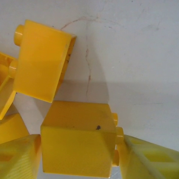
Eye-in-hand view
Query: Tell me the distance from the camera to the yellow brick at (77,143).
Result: 73mm
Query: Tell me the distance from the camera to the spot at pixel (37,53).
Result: 59mm
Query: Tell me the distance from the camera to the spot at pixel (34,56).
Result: 59mm
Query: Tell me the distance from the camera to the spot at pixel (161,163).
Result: 62mm
